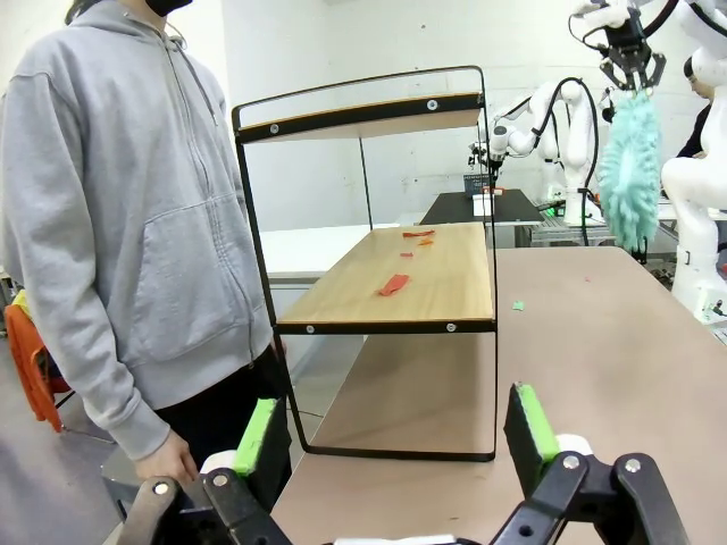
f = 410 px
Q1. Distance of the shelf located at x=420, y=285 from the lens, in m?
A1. 0.427 meters

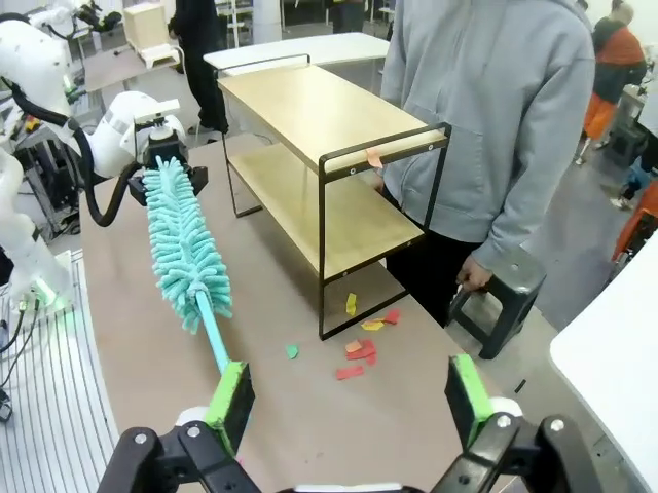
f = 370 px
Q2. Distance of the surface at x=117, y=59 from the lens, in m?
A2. 2.175 meters

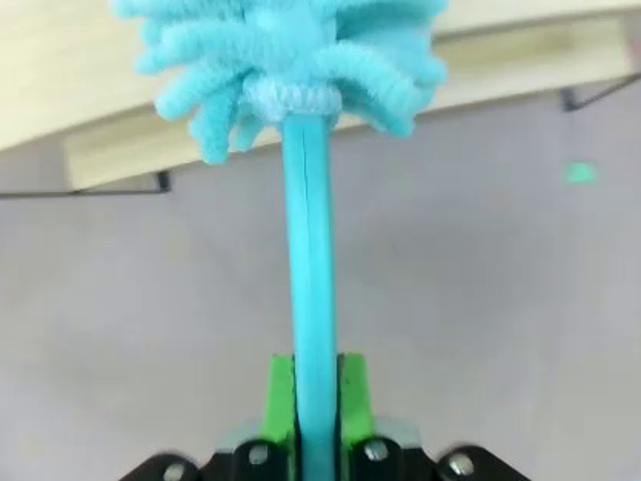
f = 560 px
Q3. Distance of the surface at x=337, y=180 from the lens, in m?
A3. 0.511 meters

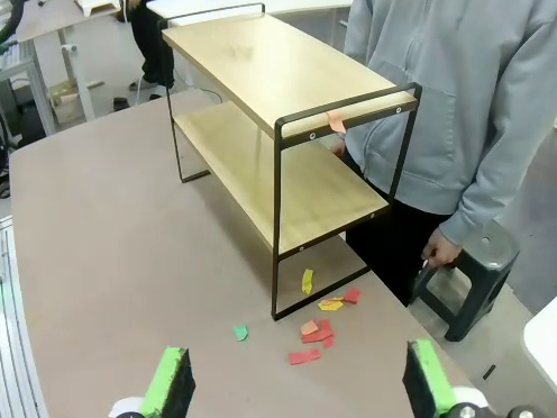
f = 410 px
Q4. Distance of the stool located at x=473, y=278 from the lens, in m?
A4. 1.305 meters

